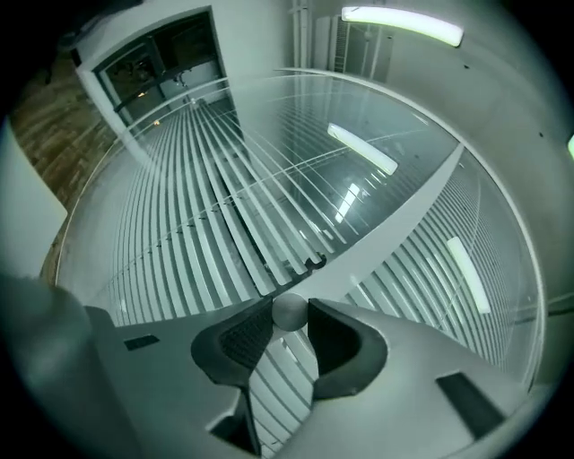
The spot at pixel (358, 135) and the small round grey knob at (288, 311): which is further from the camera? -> spot at pixel (358, 135)
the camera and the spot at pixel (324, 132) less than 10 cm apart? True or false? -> false
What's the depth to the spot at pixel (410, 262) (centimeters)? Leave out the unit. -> 13.9
